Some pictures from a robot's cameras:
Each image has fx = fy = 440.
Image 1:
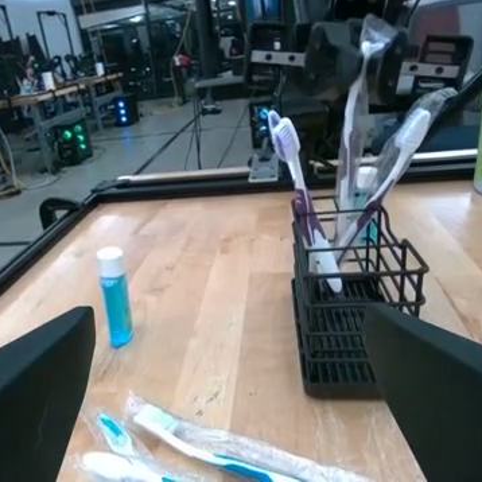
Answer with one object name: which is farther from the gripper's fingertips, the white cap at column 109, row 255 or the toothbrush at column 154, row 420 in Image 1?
The white cap.
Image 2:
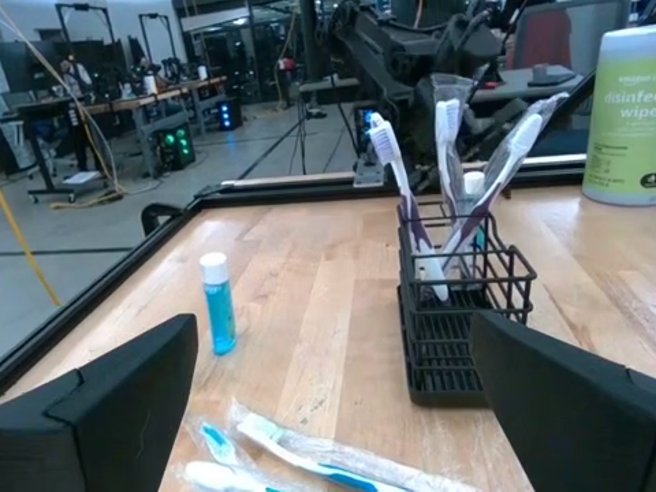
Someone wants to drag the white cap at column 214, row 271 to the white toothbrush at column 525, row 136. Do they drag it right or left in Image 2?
Right.
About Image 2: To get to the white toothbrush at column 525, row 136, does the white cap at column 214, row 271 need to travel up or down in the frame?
Up.
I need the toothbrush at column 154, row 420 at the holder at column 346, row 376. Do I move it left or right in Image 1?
Right.
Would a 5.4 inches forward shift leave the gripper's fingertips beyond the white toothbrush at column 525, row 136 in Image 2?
No.
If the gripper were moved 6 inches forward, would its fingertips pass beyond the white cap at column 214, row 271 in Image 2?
No.
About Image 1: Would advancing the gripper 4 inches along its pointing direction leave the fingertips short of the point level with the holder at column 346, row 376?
Yes.
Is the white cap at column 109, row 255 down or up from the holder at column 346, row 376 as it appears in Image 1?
Up.
